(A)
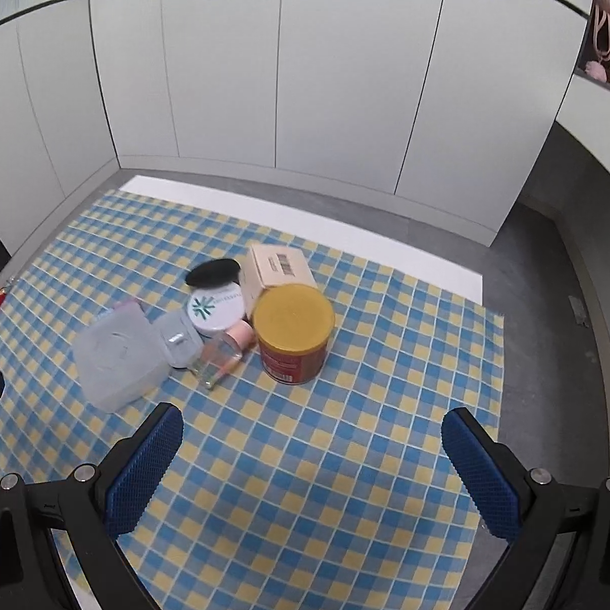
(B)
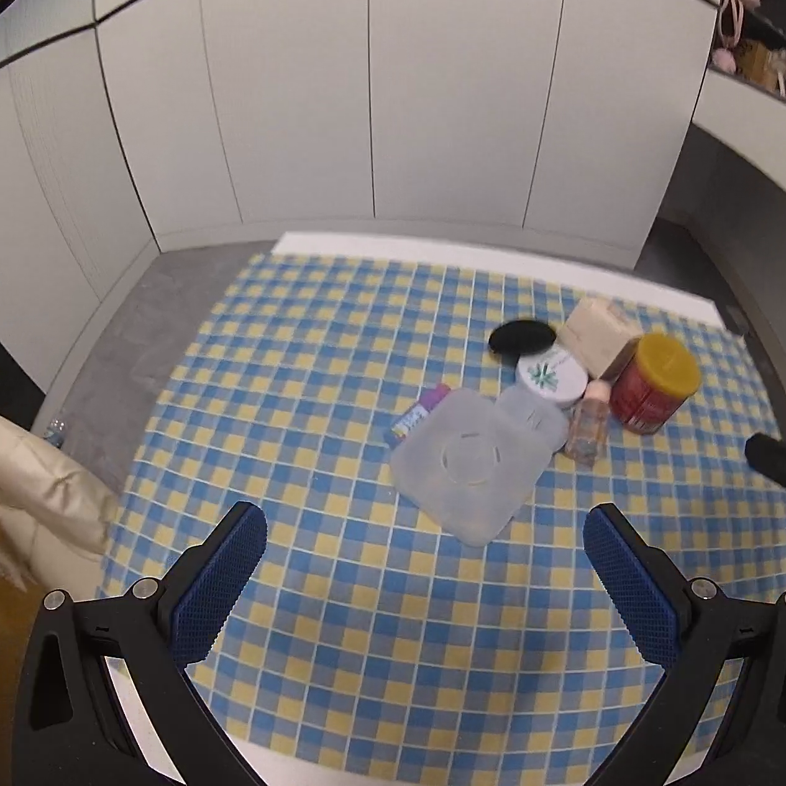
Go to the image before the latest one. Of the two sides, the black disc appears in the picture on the left.
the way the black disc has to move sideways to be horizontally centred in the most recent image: left.
